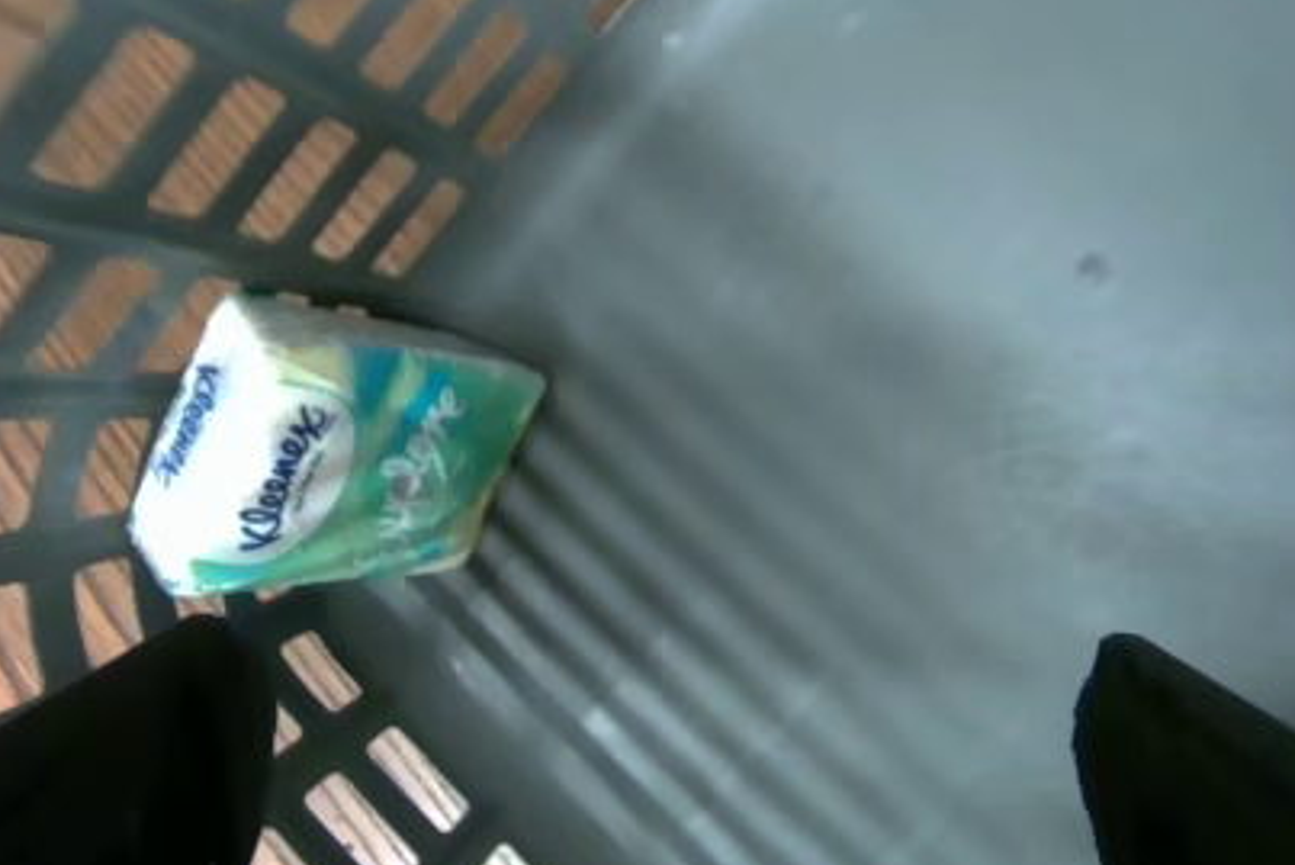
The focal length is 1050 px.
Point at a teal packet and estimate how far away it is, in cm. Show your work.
Pixel: (345, 422)
Edges: (277, 584), (387, 323)
Span in pixels = sqrt((387 - 277)^2 + (584 - 323)^2) = 283 px
Physical span ≈ 5.4 cm
Depth = focal length * physical span / span in pixels = 1050 * 5.4 / 283 = 20.0 cm
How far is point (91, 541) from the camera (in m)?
0.191
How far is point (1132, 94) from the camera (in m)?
0.230
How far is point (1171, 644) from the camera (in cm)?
22.2
